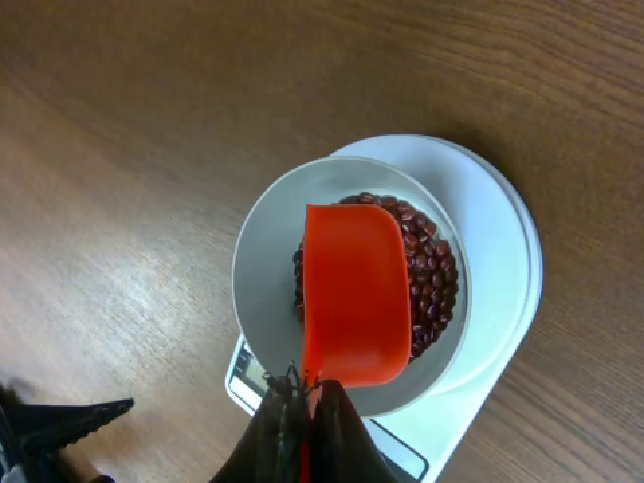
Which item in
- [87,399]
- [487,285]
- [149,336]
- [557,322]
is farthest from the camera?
[87,399]

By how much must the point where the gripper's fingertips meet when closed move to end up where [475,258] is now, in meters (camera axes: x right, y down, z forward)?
(0.078, -0.026, 0.122)

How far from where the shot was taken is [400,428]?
0.834ft

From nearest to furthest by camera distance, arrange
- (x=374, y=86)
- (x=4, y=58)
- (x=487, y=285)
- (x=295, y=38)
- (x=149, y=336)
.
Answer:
(x=487, y=285) < (x=374, y=86) < (x=295, y=38) < (x=149, y=336) < (x=4, y=58)

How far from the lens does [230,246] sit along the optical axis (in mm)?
337

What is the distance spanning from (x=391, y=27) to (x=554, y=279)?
0.182 metres

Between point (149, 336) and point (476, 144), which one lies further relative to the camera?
point (149, 336)

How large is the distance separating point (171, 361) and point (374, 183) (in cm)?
24.9

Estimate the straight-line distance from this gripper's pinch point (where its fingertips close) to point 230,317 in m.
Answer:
0.255

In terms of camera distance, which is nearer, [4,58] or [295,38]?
[295,38]

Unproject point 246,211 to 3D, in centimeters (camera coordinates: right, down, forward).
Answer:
(-5.8, -2.3, 33.0)

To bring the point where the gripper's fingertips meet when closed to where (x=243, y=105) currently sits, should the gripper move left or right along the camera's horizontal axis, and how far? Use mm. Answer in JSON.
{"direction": "left", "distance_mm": 58}

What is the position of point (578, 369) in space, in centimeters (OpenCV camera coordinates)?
(13.6, 6.8, 23.1)

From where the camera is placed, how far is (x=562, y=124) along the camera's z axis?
234 millimetres

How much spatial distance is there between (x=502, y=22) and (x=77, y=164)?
393 mm

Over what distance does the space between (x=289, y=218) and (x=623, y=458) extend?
8.32 inches

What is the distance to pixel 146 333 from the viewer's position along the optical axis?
38.1 cm

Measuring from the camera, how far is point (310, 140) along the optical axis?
12.00 inches

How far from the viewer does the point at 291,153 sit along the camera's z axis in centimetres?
31.2

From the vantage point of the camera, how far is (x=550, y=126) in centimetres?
23.7

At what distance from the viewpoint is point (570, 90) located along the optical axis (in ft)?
0.762

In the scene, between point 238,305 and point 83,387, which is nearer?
point 238,305

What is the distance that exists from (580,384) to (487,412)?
5.2cm

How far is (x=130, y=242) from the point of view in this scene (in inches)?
15.38

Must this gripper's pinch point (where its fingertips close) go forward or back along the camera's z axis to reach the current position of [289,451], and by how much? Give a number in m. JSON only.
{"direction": "back", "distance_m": 0.032}

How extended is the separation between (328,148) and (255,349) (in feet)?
0.479

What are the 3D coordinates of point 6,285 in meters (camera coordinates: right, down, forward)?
(-0.362, 0.050, 0.488)
